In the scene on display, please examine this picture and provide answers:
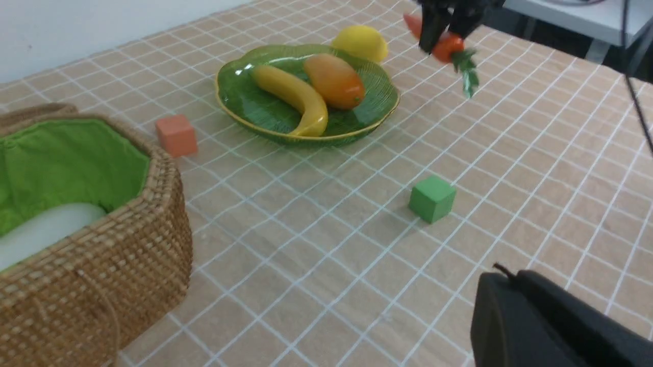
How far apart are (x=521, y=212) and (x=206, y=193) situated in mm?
374

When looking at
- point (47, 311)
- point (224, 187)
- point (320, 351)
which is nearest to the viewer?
point (47, 311)

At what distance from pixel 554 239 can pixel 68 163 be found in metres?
0.507

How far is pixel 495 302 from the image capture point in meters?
0.098

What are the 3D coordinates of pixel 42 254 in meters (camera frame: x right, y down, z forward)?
(-0.181, 0.041, 0.291)

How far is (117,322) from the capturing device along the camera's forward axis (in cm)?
33.6

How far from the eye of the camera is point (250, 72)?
2.269 feet

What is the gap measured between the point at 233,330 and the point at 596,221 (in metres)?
0.431

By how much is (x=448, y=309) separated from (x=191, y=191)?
1.030ft

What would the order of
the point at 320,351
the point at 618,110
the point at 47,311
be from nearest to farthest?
the point at 47,311 → the point at 320,351 → the point at 618,110

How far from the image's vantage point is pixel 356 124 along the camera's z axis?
2.074ft

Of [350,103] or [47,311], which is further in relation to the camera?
[350,103]

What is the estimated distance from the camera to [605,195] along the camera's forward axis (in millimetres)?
584

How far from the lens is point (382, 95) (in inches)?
25.87

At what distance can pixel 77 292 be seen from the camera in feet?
1.001

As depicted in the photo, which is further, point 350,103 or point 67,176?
point 350,103

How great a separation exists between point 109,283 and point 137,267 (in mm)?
21

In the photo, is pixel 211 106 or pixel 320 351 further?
pixel 211 106

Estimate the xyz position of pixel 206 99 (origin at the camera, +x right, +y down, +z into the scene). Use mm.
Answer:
(-183, -134, 686)

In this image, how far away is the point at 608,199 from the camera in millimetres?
579

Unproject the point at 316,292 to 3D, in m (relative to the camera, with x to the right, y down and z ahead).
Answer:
(-0.014, 0.101, 0.449)

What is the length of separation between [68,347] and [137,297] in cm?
5.5

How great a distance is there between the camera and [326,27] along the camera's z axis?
2.998 feet
